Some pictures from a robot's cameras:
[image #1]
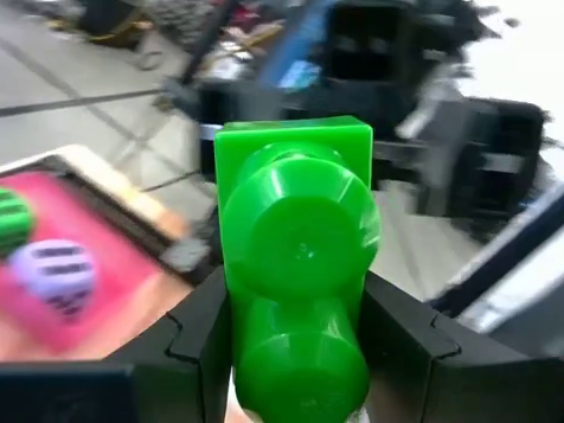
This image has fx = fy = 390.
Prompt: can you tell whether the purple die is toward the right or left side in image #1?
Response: Left.

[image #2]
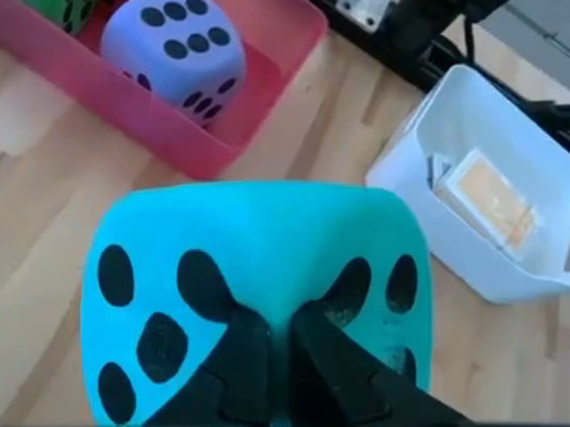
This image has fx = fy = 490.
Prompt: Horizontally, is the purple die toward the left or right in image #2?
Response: Left.

